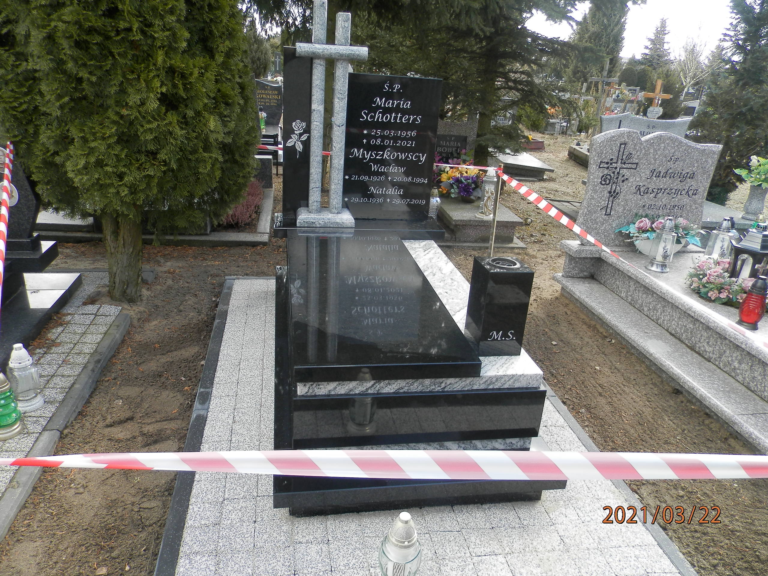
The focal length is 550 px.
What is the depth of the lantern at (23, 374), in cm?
212.6
